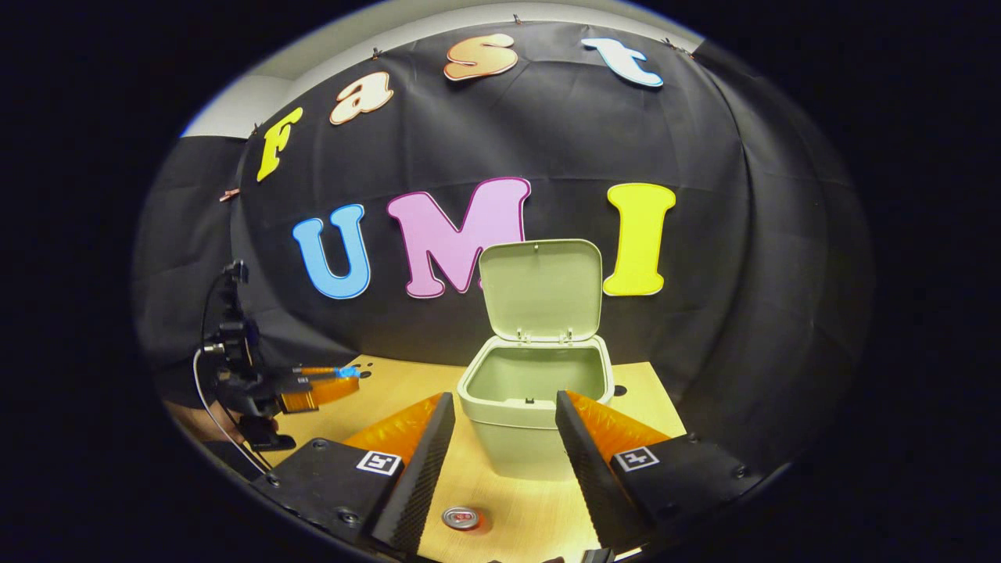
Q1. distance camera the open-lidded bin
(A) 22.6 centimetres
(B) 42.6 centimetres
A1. B

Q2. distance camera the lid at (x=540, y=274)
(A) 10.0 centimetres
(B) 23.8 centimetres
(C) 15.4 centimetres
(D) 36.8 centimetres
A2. D

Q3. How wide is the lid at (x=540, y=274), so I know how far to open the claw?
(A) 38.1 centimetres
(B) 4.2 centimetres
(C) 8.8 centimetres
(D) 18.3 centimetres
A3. D

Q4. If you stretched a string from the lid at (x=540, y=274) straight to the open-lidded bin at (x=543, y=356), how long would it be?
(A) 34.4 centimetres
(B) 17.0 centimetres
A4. B

